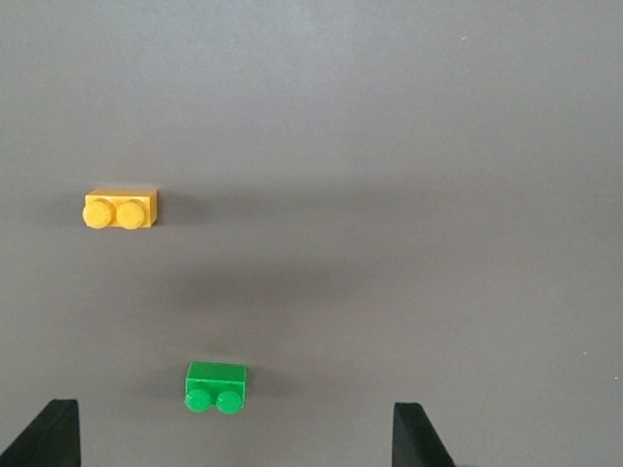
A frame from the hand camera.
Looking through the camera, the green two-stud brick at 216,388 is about 56 centimeters away.
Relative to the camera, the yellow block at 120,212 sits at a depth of 49 centimeters.
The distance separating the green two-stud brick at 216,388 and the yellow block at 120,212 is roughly 21 centimeters.
